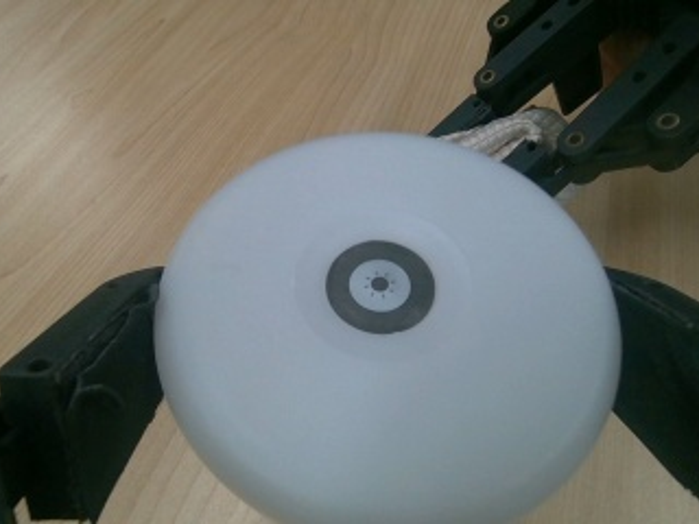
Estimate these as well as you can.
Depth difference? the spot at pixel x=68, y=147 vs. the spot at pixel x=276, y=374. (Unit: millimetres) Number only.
206

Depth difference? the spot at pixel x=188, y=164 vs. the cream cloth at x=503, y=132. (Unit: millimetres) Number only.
114

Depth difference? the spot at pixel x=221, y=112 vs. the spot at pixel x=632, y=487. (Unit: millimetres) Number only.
115

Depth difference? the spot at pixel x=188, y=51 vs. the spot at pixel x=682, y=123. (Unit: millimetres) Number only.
198

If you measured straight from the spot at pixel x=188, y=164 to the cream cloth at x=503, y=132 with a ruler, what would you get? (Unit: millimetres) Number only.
181

